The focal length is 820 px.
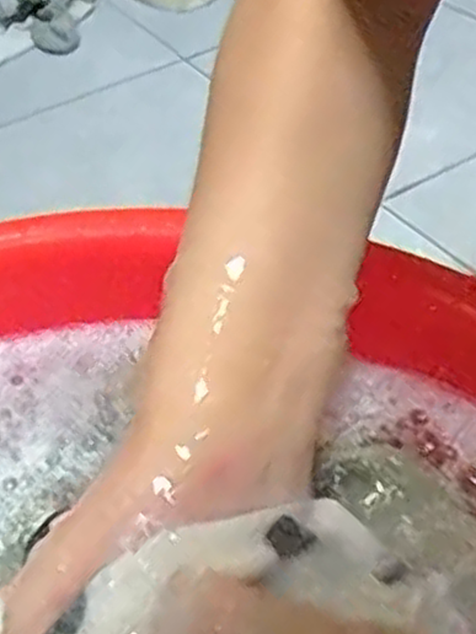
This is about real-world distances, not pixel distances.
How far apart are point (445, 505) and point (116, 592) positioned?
0.603ft

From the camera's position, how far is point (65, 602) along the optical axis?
9.05 inches

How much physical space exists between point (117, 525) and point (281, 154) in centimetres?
13.3

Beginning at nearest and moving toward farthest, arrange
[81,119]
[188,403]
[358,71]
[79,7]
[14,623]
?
[14,623], [188,403], [358,71], [81,119], [79,7]

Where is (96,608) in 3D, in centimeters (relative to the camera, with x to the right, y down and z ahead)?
(-3.8, 7.5, 22.5)

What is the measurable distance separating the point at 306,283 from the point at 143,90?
1.855 ft

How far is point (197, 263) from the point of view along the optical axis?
0.919ft

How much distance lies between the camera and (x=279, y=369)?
10.66 inches

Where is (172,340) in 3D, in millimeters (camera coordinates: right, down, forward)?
(-22, 7, 273)

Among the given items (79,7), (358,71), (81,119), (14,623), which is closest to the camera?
(14,623)

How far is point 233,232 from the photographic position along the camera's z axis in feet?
0.917

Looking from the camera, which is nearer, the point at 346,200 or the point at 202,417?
the point at 202,417

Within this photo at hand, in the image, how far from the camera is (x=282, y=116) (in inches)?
11.34

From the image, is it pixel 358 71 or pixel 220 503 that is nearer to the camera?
pixel 220 503

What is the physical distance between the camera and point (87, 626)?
22.3 cm

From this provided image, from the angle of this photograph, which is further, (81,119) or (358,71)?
(81,119)

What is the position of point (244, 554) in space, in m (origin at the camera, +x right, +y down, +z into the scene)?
(0.001, 0.065, 0.244)

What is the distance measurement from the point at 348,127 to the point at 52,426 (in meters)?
0.199

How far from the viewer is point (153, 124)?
0.764 m

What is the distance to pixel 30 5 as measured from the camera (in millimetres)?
877

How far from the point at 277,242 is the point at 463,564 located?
16.5 centimetres

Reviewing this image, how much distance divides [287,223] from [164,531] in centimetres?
10.8

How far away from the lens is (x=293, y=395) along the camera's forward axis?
0.274 metres
